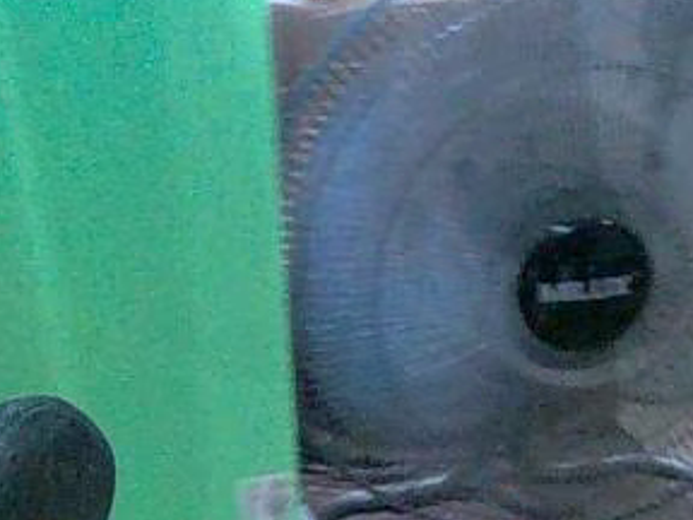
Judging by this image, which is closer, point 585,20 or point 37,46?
point 37,46

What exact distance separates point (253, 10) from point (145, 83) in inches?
1.79

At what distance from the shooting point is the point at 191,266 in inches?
14.76

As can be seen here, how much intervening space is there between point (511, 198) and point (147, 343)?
36.1 centimetres

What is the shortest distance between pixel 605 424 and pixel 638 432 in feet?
0.103

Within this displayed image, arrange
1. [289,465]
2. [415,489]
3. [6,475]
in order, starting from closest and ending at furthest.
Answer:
1. [6,475]
2. [289,465]
3. [415,489]

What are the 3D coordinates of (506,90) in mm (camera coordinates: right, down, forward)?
(108, -112, 680)

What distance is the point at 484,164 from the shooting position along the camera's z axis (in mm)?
677

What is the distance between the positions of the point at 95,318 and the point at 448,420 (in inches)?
17.81

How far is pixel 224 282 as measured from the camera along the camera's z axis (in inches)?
14.97

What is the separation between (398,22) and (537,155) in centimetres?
12.9

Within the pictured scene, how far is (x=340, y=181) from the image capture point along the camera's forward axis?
68.7 centimetres

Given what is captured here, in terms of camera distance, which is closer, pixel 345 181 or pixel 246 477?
pixel 246 477

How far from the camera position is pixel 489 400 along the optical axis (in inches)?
29.88

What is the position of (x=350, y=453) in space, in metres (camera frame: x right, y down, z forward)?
(0.004, 0.166, 0.828)

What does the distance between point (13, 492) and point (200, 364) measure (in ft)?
1.027

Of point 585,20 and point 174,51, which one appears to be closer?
point 174,51

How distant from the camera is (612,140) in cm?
68.9

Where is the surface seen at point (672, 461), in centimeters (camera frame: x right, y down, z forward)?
(27.2, 16.8, 80.8)

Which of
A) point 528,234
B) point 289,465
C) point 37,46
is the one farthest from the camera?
point 528,234

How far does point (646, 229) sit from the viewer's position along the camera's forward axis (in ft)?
2.267

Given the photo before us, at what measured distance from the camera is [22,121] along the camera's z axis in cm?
34.6

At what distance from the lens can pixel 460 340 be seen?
713 millimetres
